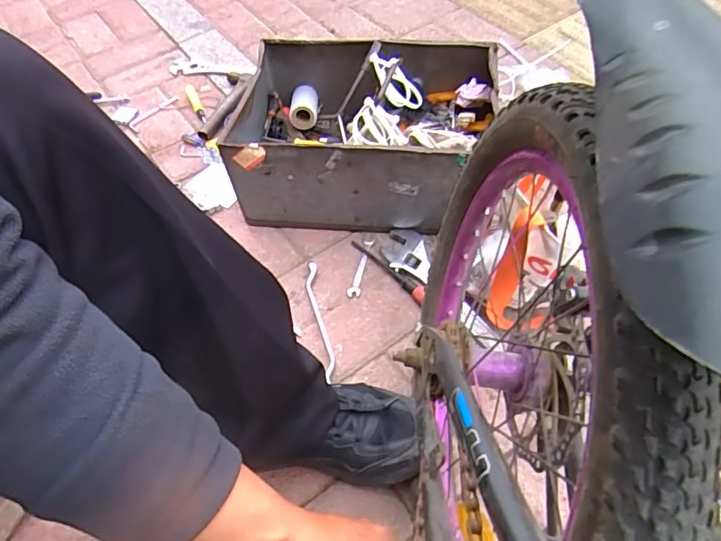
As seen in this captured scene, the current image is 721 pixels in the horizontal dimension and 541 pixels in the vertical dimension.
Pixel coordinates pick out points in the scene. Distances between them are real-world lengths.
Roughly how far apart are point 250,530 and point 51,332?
16.5cm

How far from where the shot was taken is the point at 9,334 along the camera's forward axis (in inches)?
9.84

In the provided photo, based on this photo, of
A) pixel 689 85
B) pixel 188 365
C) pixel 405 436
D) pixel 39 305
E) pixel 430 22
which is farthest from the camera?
pixel 430 22

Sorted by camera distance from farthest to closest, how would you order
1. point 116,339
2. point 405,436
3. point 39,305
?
point 405,436 → point 116,339 → point 39,305

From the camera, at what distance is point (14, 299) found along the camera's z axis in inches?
10.06

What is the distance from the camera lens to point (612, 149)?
0.20m

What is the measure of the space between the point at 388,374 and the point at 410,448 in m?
0.15

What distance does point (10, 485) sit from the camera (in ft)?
0.88

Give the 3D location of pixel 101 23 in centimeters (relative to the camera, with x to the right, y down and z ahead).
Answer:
(-63.7, -60.6, 121.2)

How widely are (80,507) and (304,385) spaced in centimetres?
23.0

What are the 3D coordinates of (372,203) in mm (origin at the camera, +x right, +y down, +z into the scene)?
(18, -102, 751)

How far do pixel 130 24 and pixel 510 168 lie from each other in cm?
116.6

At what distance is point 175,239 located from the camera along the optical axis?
35.5 centimetres

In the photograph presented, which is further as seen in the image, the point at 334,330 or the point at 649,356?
the point at 334,330

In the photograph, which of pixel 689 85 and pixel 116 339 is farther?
pixel 116 339

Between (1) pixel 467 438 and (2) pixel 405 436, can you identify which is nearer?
(1) pixel 467 438

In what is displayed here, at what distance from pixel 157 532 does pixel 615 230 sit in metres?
0.29

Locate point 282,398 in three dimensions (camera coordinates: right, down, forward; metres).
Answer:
(-0.073, 0.118, 0.459)

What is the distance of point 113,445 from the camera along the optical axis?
10.58 inches

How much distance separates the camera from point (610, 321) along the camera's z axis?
0.22m

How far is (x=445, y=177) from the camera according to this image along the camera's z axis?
2.274 ft

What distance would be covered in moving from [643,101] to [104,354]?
0.974 ft

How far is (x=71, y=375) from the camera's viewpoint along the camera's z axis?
0.27m
